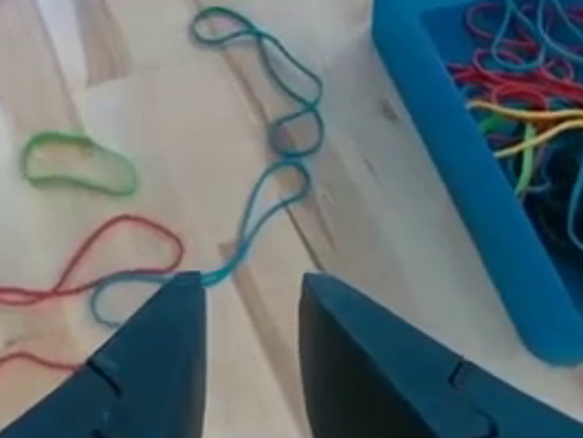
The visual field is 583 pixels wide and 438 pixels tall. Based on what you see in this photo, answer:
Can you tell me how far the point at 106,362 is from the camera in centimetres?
7.4

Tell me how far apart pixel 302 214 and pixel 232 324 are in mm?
75

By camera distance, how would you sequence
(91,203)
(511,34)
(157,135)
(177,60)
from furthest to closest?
1. (511,34)
2. (177,60)
3. (157,135)
4. (91,203)

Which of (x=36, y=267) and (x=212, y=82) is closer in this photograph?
(x=36, y=267)

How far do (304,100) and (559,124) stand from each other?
5.57 inches

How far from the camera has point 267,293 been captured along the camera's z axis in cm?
37.8

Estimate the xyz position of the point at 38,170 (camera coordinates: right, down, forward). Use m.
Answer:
(-0.145, -0.028, 0.396)

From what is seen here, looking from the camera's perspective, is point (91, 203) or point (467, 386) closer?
point (467, 386)

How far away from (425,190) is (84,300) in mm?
198

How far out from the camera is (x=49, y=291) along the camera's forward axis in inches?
14.33

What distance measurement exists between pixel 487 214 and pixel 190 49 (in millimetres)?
206

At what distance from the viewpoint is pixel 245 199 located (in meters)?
0.402

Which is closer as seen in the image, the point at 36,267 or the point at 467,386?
the point at 467,386

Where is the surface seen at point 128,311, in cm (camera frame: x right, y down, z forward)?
(-8.4, 4.7, 36.5)

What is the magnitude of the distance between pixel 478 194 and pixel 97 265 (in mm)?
199

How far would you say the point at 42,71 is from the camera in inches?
16.90

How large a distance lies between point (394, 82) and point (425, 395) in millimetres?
390

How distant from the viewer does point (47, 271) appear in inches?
14.56

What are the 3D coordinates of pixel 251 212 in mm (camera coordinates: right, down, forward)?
(-23, -4, 398)

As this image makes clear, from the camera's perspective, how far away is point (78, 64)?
1.426 ft

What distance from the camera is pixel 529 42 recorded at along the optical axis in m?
0.468

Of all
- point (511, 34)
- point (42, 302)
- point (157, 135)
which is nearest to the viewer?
point (42, 302)

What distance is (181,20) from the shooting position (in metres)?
0.458
